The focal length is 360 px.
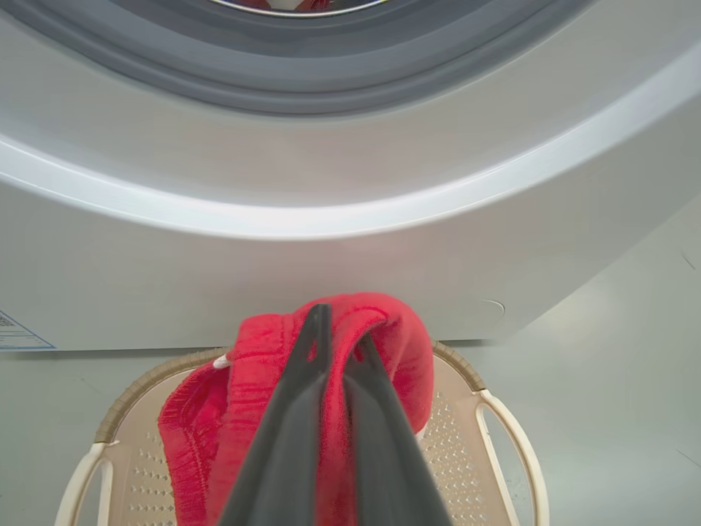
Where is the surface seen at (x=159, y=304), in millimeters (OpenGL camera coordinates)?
(-153, -34, -279)

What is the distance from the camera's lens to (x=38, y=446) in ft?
0.993

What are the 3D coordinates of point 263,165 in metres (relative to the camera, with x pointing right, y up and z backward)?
(-0.048, 0.054, -0.196)

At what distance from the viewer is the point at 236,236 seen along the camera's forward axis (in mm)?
214

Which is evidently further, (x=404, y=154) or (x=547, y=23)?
(x=404, y=154)

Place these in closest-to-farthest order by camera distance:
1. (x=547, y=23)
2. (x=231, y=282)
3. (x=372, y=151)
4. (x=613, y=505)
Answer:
(x=547, y=23) < (x=372, y=151) < (x=231, y=282) < (x=613, y=505)

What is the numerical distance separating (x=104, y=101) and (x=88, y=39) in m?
0.028

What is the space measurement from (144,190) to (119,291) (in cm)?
10.5

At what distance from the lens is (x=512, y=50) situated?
6.14 inches

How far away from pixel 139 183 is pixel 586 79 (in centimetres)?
23.8

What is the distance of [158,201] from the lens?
0.197 m

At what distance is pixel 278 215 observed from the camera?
217 mm

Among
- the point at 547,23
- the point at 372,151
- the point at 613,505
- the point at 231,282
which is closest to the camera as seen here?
the point at 547,23

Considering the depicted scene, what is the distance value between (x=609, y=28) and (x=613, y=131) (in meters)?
0.052

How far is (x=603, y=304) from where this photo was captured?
52.3 cm

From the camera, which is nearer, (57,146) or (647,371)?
(57,146)

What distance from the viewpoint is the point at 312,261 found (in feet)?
0.807

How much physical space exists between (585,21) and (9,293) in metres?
0.382

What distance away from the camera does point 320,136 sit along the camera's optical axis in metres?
0.184

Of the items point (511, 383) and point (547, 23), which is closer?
point (547, 23)

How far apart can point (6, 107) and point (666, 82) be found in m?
0.304

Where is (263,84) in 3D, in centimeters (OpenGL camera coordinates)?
(-3.9, 7.9, -15.4)

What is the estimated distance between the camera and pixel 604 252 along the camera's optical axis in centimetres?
28.6
